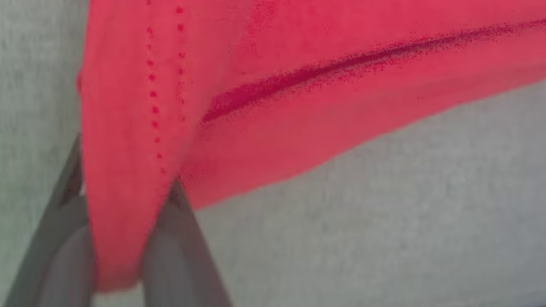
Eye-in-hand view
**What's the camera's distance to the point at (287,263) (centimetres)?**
Roughly 15.3cm.

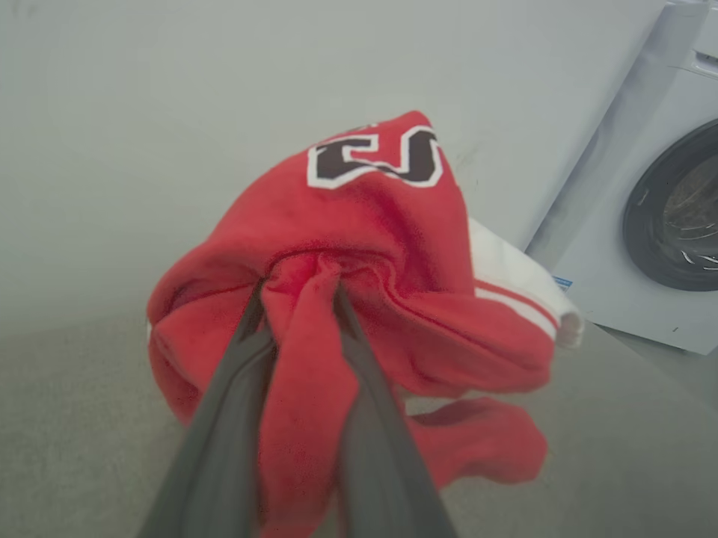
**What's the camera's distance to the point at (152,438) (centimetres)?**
Roughly 24.6cm.

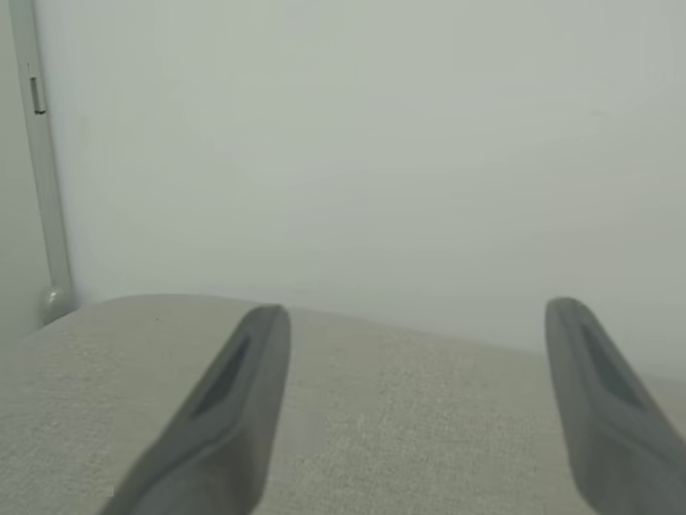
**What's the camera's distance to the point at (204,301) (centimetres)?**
Roughly 54.9cm.

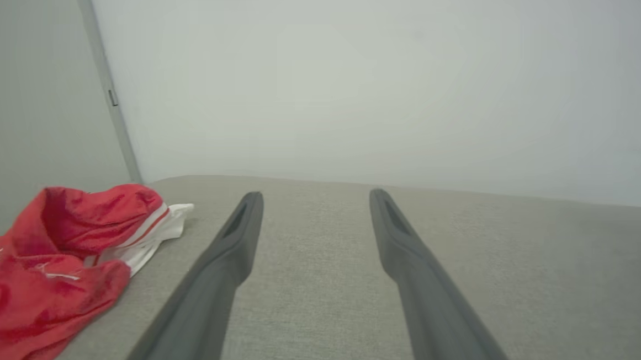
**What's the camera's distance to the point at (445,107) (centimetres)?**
Roughly 56.5cm.

